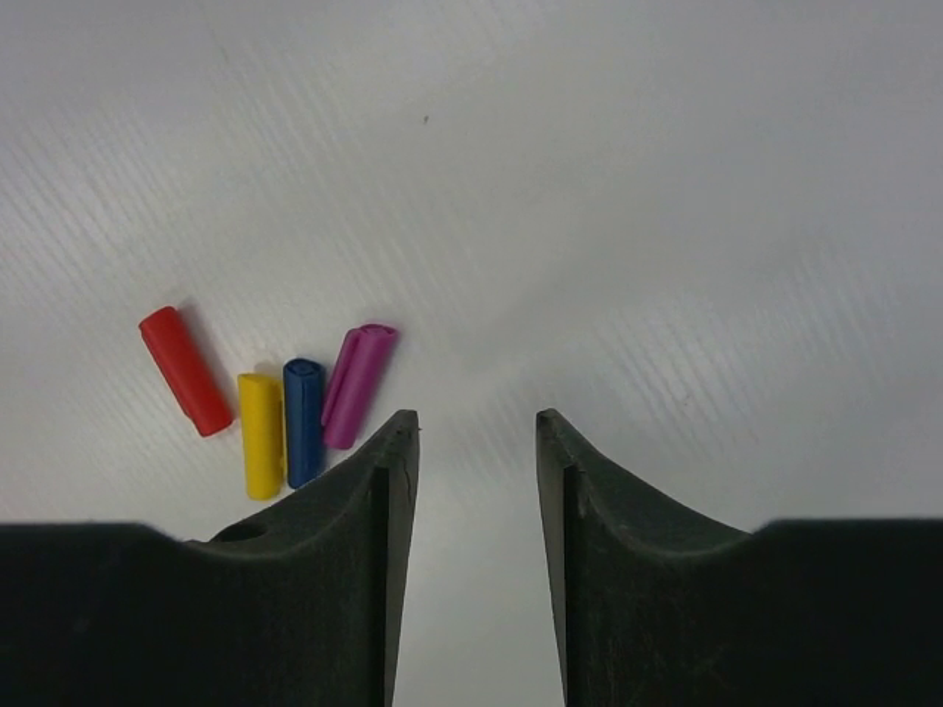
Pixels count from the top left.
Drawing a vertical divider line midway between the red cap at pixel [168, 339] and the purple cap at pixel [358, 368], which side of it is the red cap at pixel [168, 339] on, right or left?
Left.
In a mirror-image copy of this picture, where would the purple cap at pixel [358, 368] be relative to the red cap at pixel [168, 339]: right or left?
Left.
